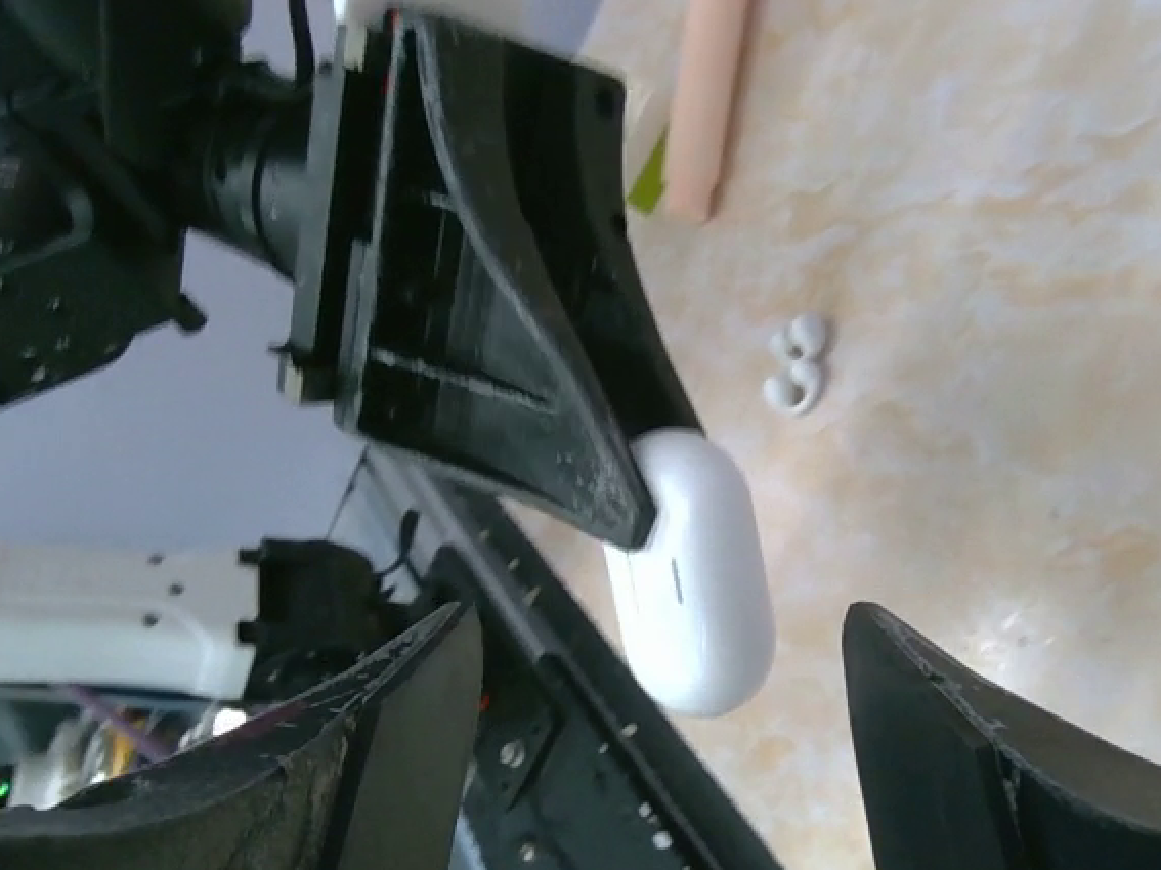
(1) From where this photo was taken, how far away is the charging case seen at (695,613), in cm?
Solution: 19.8 centimetres.
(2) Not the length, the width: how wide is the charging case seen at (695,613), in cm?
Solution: 3.5 centimetres.
